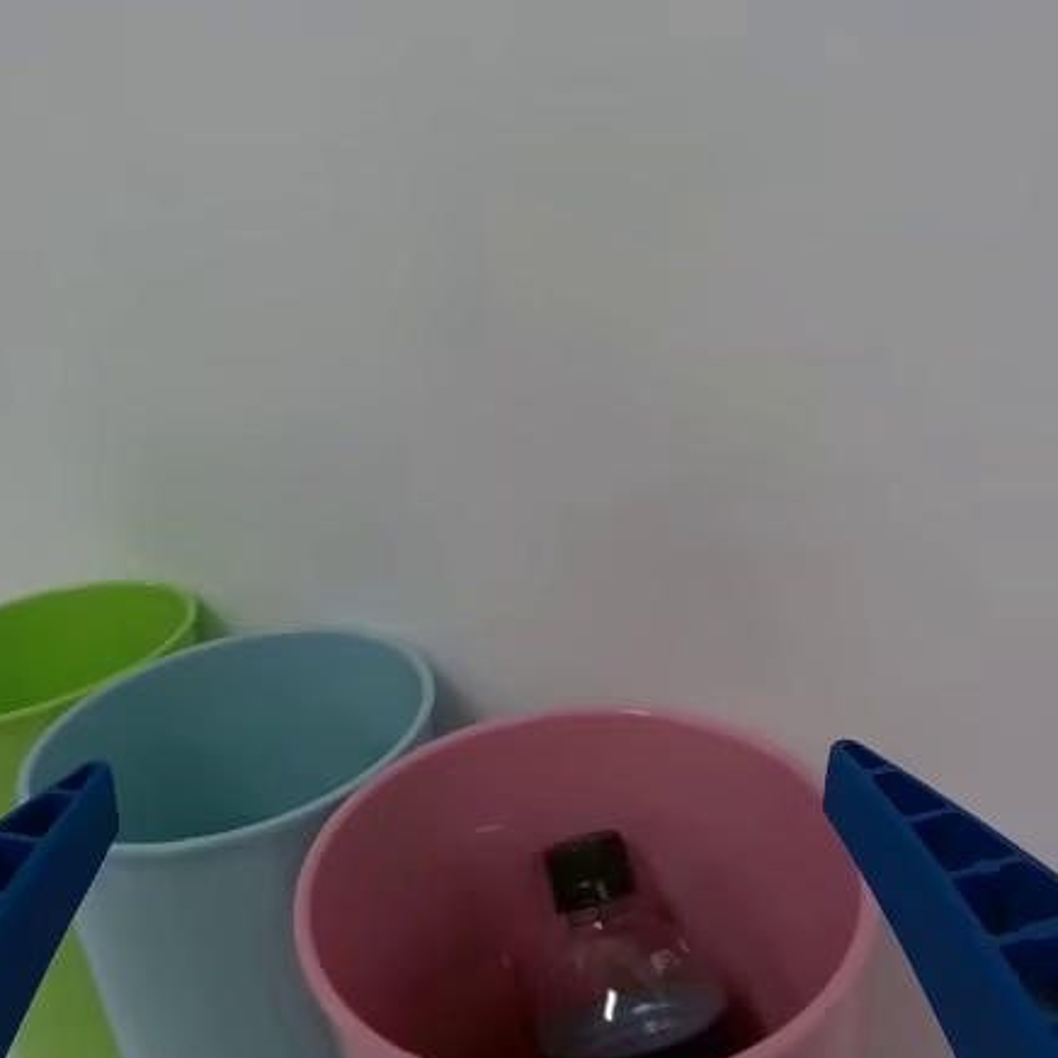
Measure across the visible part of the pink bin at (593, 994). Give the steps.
True size ~ 13.2 cm
Endpoints: (314, 994), (855, 994)
Size in the image = 855 - 314 = 541 px
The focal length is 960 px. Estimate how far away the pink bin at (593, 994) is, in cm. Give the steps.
Distance from the camera = focal length * true size / size in the image = 960 * 13.2 / 541 = 23.4 cm
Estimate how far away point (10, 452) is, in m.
0.614
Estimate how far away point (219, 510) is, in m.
0.491
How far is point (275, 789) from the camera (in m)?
0.463
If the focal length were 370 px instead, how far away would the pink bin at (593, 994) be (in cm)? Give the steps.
Distance from the camera = focal length * true size / size in the image = 370 * 13.2 / 541 = 9.0 cm
